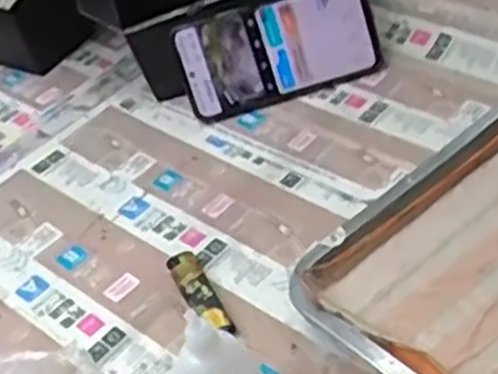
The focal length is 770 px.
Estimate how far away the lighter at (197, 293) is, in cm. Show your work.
Opposite edges: (186, 251), (232, 335)
Real size ≈ 6.5 cm
Apparent size = √((232 - 186)² + (335 - 251)²) = 96 px
Depth = focal length × real size / apparent size = 770 × 6.5 / 96 = 52.1 cm
